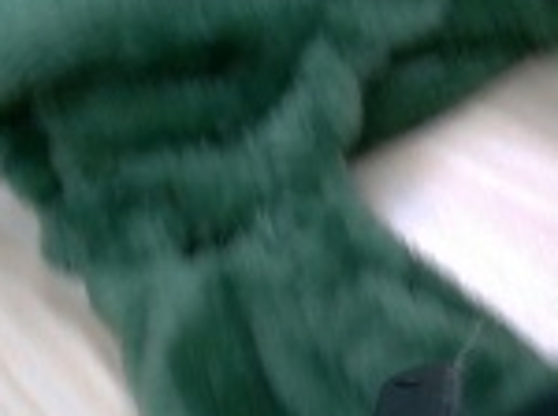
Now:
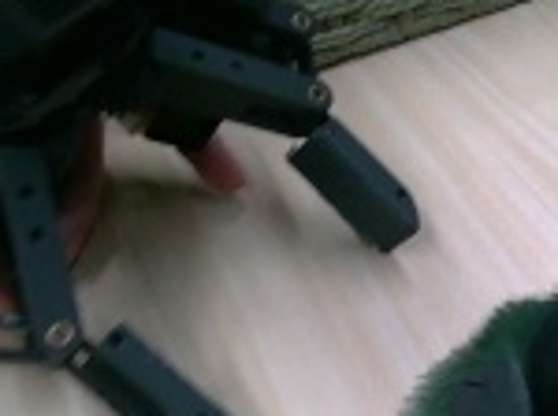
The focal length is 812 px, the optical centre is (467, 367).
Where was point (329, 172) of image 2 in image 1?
out of view
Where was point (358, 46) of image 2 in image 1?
out of view
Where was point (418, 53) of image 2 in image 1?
out of view
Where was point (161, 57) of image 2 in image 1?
out of view
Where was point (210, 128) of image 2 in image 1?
out of view
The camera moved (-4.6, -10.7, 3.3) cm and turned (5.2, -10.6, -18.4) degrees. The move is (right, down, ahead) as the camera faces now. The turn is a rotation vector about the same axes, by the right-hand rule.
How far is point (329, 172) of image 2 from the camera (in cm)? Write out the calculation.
Same point in image 1: out of view, so can't triangulate
Depth ≈ 23.6 cm
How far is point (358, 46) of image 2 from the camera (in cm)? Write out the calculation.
Same point in image 1: out of view, so can't triangulate
Depth ≈ 31.4 cm
